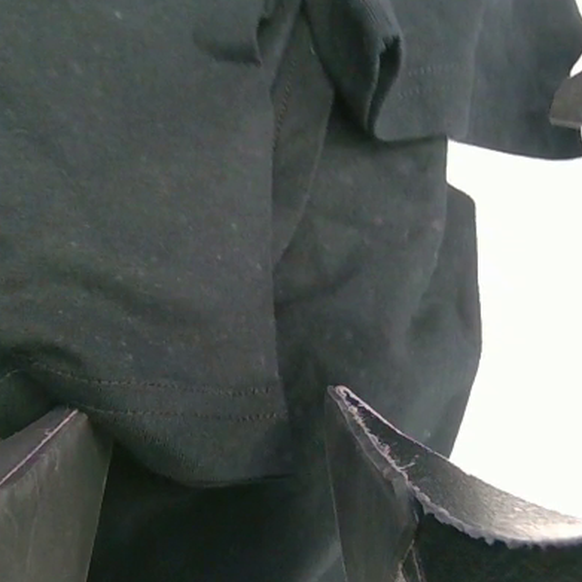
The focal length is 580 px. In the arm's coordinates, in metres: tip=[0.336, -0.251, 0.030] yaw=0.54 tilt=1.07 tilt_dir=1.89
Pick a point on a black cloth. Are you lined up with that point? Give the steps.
Black cloth: pixel (49, 194)
Going straight down, the gripper lands at: (217, 399)
Error right in the image: about -0.045 m
Error up in the image: about 0.042 m
Image right, in the arm's axes = (cos(yaw), sin(yaw)) = (cos(0.54), sin(0.54)) = (0.858, 0.514)
Image up, in the arm's axes = (-sin(yaw), cos(yaw)) = (-0.514, 0.858)
Move = error right * image right + error up * image up = -0.045 * (0.858, 0.514) + 0.042 * (-0.514, 0.858) = (-0.060, 0.013) m
New position = tip + move = (0.336, -0.251) + (-0.060, 0.013) = (0.276, -0.238) m
Length of the move = sqrt((-0.060)^2 + 0.013^2) = 0.061 m
Lined up (within 0.02 m)? 0.061 >= 0.02, so no
